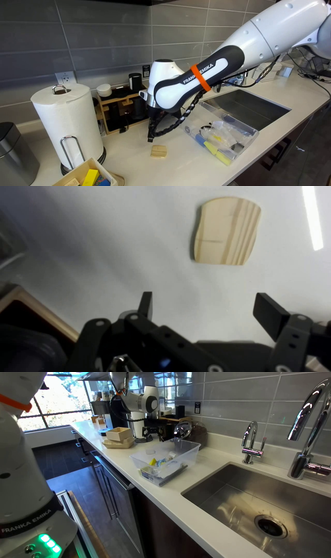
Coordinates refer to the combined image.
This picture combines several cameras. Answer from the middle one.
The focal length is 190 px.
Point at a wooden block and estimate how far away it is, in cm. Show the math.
Position in the image: (227, 231)
Endpoints: (218, 264), (232, 197)
Size in pixels = sqrt((232 - 218)^2 + (264 - 197)^2) = 68 px
True size ≈ 7.2 cm
Distance = focal length * true size / size in pixels = 190 * 7.2 / 68 = 20.1 cm
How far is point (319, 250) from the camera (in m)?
0.22
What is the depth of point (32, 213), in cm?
19.1
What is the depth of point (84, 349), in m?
0.09
